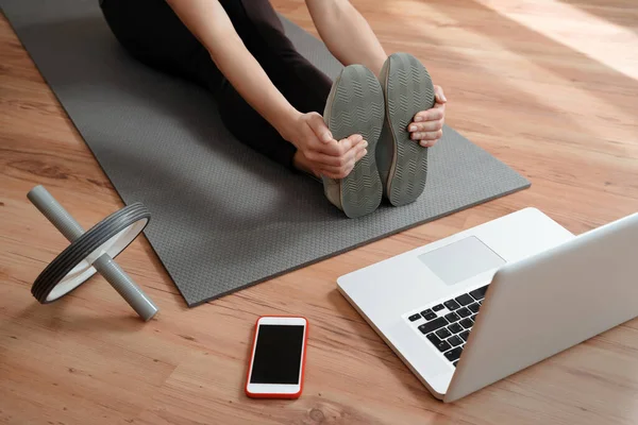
**Question:** Report the depth value at the ab roller wheel. No need to be exact.
**Answer:** Roughly 4 feet

**Question:** What's the camera depth reading for the laptop keyboard? No need to be exact.
**Answer:** Roughly 5 feet

**Question:** Report the depth difference of the surface at [468, 220] with respect to the red phone case at pixel [302, 362]. No need to be exact.
**Answer:** Roughly 1 foot

**Question:** Tell me the distance between the camera and the laptop touchpad. No need to be exact.
**Answer:** Roughly 5 feet

